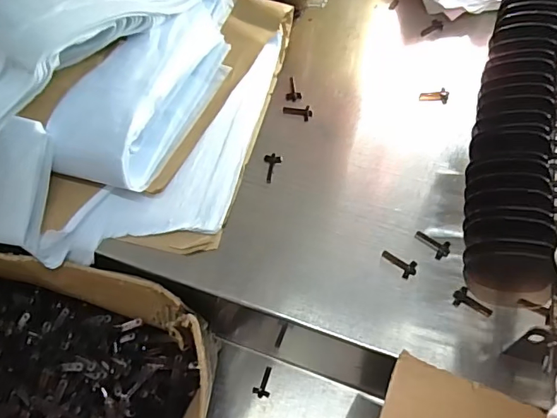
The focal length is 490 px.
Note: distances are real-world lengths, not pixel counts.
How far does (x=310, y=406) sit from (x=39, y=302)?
0.285 meters

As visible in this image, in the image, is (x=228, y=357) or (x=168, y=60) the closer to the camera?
(x=168, y=60)

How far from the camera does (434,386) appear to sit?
31.6 cm

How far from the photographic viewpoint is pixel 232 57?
49.7 centimetres

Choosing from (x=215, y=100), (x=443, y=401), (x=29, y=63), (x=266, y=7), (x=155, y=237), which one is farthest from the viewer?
(x=266, y=7)

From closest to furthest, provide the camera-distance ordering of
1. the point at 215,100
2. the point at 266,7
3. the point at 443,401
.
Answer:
the point at 443,401 → the point at 215,100 → the point at 266,7

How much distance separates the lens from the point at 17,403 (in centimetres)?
41.2

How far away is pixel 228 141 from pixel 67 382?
0.255 m

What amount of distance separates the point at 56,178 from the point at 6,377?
0.183 m

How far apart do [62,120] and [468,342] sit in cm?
36.3

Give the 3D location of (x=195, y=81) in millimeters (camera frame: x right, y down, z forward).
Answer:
(-81, -124, 479)

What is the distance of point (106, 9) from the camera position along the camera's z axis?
1.314 feet

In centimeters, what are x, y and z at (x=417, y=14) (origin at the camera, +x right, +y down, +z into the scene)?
(16.2, -22.6, 57.3)

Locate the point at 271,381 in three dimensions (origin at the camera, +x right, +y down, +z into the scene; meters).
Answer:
(-0.007, 0.172, 0.491)

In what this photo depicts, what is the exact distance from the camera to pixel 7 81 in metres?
0.367

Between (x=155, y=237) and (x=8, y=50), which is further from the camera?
(x=155, y=237)

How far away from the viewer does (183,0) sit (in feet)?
1.570

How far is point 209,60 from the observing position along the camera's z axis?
48.9 cm

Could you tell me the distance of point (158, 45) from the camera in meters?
0.443

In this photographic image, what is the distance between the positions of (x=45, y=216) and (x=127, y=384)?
0.160 meters

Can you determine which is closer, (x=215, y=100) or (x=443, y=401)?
(x=443, y=401)

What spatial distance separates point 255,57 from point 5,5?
22.3 centimetres

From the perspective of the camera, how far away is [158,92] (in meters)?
0.419
